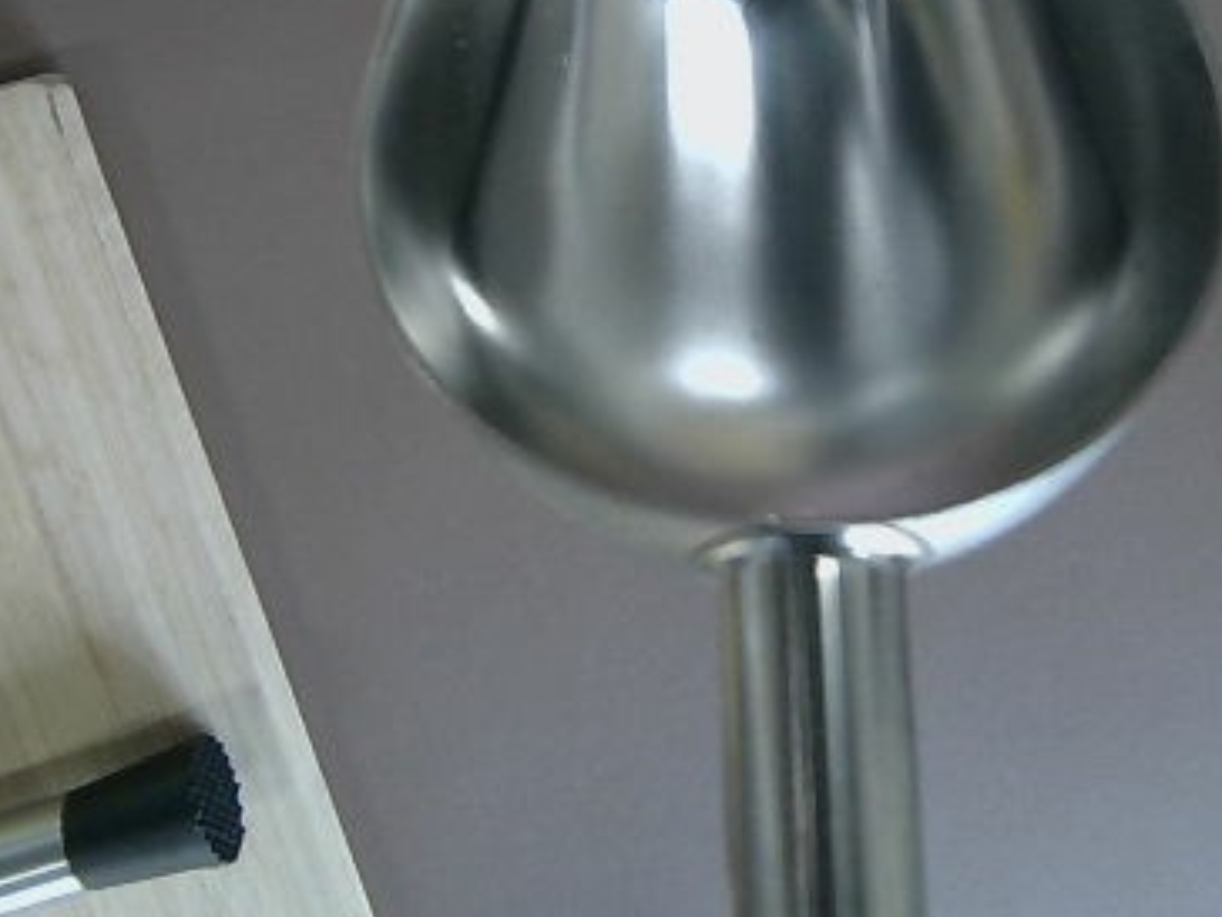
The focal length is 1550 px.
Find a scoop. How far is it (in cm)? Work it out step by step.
Pixel: (797, 179)
Edges: (414, 356), (1179, 338)
Apparent size = √((1179 − 414)² + (356 − 338)²) = 765 px
Real size ≈ 7.4 cm
Distance = focal length × real size / apparent size = 1550 × 7.4 / 765 = 15.0 cm
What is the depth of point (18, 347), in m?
0.367
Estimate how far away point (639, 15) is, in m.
0.152
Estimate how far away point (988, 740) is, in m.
0.437
